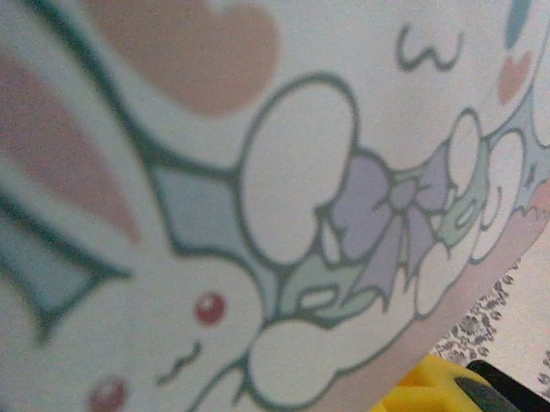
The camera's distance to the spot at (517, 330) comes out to 50.7 centimetres.
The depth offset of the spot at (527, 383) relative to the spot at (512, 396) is 34.7 centimetres.
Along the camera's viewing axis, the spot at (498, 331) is 51.9 centimetres out.
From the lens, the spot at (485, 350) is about 52.0 centimetres away.
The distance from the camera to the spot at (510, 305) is 52.0 centimetres.
